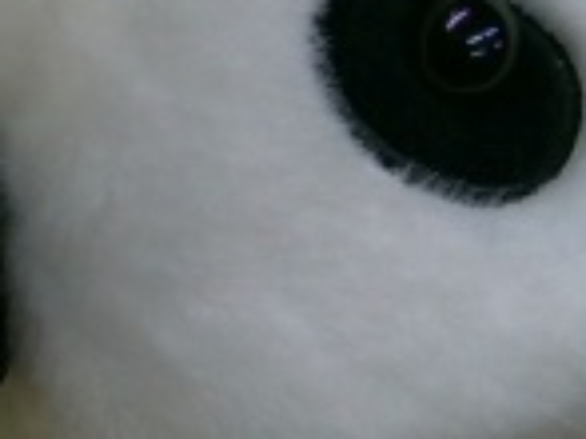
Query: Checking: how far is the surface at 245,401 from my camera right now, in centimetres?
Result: approx. 8.6 centimetres
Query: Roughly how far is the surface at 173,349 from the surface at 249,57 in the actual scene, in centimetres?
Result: approx. 3.0 centimetres
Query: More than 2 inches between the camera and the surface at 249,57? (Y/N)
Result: Y
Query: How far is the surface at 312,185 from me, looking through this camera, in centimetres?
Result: approx. 8.2 centimetres
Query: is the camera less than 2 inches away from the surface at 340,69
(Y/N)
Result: N
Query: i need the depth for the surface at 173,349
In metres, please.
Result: approx. 0.087 metres
